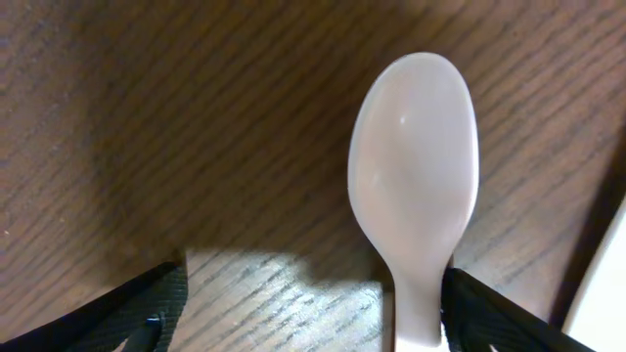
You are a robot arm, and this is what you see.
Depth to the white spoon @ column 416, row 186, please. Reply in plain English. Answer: Close to 8.0 cm.
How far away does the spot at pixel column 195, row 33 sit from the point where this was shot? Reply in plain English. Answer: Somewhere near 8.0 cm.
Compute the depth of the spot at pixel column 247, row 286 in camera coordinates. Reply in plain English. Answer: Close to 9.6 cm.
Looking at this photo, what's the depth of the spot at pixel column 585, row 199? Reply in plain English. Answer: 8.7 cm, roughly.
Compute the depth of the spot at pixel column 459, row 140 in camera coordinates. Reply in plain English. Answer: Approximately 7.8 cm.
